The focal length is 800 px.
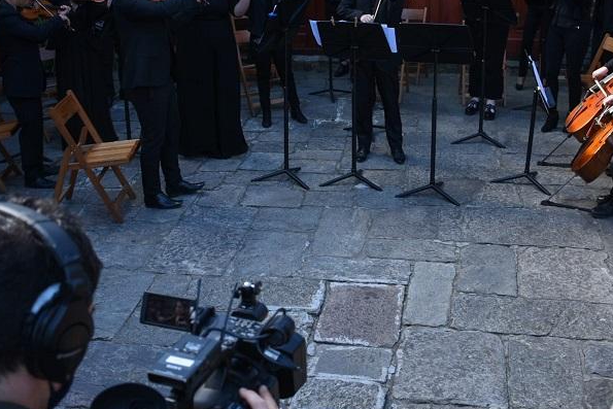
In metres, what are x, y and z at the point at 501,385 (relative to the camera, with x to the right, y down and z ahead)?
(0.96, 0.90, 3.94)

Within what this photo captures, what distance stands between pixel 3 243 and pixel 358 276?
375cm

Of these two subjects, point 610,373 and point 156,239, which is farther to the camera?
point 156,239

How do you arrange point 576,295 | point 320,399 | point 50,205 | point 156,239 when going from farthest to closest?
point 156,239 → point 576,295 → point 320,399 → point 50,205

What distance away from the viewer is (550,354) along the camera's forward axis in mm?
4183

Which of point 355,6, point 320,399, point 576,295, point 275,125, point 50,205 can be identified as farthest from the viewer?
point 275,125

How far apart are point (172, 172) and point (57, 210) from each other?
4.90 m

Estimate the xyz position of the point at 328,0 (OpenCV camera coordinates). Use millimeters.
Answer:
(258, -2421, 9499)

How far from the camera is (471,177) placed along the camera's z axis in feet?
22.3

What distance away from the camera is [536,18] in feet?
28.3

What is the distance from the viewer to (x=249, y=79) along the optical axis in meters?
10.1

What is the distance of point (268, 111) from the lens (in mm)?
8393

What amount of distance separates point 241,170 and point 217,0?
59.1 inches

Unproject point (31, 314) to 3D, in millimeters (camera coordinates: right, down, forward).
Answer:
(-490, 197, 1459)

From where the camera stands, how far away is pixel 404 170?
698cm

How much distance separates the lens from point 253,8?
7991 mm

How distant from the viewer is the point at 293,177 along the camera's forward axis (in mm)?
6710

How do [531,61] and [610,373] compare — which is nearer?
[610,373]

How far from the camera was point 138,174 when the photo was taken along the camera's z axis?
23.5 feet

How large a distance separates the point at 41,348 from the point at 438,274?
3.89 meters

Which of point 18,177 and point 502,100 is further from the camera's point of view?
point 502,100

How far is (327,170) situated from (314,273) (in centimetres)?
205

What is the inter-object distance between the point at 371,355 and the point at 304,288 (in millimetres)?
846
